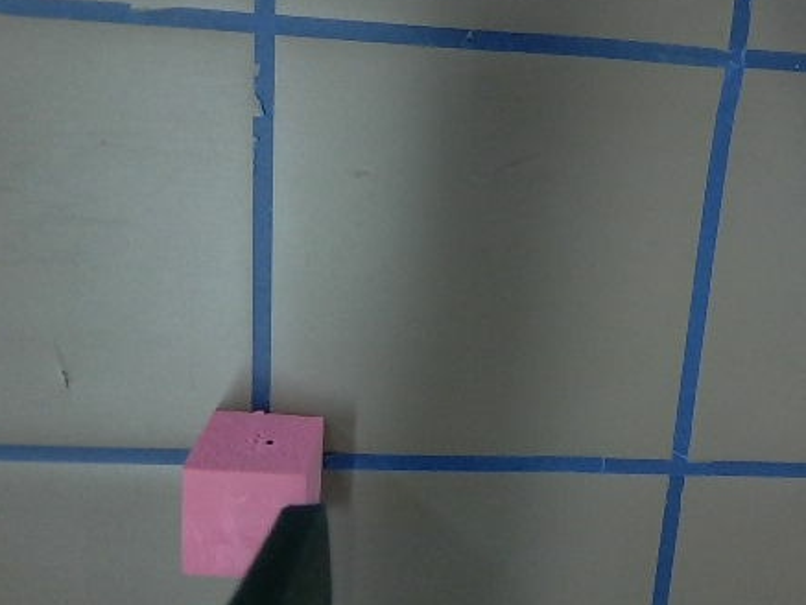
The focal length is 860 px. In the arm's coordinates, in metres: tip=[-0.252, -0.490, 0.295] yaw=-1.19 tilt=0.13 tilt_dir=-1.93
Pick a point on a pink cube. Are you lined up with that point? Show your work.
Pink cube: pixel (255, 465)
Spot straight below the gripper: (488, 209)
Gap right in the image ~ -0.121 m
Gap up in the image ~ -0.114 m
Image right, in the arm's axes = (cos(yaw), sin(yaw)) = (cos(-1.19), sin(-1.19)) = (0.372, -0.928)
Image up, in the arm's axes = (-sin(yaw), cos(yaw)) = (0.928, 0.372)
Move = gap right * image right + gap up * image up = -0.121 * (0.372, -0.928) + (-0.114) * (0.928, 0.372) = (-0.151, 0.070) m
Target = tip + move = (-0.252, -0.490) + (-0.151, 0.070) = (-0.403, -0.420) m
Length of the move = sqrt((-0.151)**2 + 0.070**2) = 0.166 m
Lined up (within 0.02 m)? 0.166 >= 0.02, so no
